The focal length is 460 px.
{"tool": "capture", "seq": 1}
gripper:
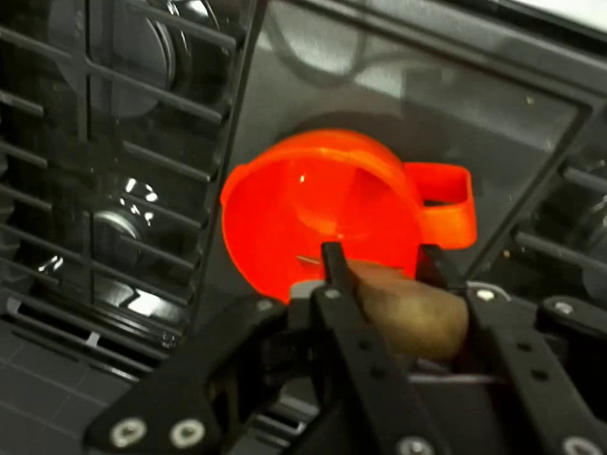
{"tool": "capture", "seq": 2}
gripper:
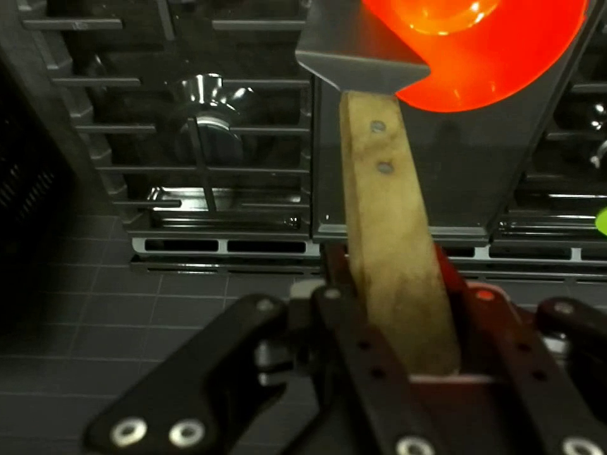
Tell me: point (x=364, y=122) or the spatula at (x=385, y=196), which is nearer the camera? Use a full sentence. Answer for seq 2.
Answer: Measured from the camera, the closer of point (x=364, y=122) and the spatula at (x=385, y=196) is the spatula at (x=385, y=196).
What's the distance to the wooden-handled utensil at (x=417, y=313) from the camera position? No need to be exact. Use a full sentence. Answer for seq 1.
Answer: Along the camera's viewing axis, the wooden-handled utensil at (x=417, y=313) is 0.13 meters out.
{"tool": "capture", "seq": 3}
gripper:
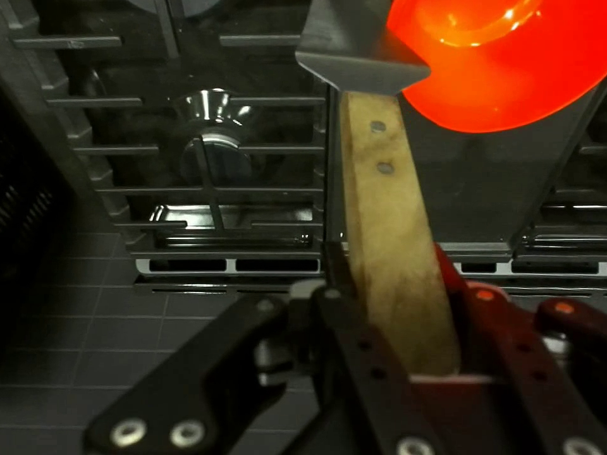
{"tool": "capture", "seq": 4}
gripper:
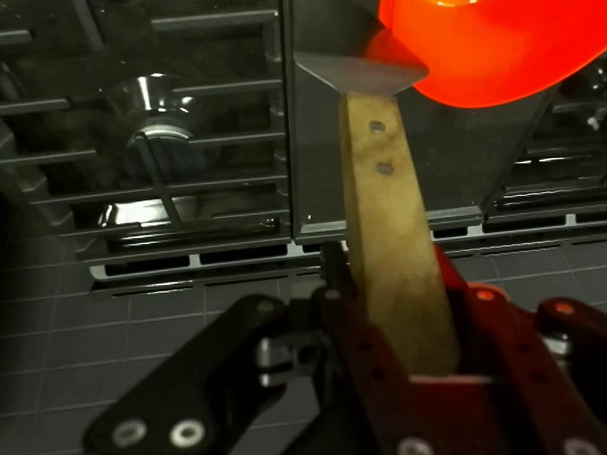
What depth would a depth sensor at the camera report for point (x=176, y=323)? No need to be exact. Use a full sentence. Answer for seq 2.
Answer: From where the picture was taken, point (x=176, y=323) is about 0.64 meters away.
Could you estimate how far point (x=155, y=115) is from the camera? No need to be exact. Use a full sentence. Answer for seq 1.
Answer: The estimated depth of point (x=155, y=115) from the camera is 0.39 meters.
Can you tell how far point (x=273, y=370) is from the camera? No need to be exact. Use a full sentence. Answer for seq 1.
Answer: Point (x=273, y=370) is at a depth of 0.12 meters.
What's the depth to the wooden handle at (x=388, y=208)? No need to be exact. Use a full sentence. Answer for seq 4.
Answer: As far as I can tell, the wooden handle at (x=388, y=208) is 0.17 meters from the camera.
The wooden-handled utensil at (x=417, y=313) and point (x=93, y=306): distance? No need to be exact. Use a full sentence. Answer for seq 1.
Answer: The Euclidean distance from the wooden-handled utensil at (x=417, y=313) to point (x=93, y=306) measures 0.54 meters.
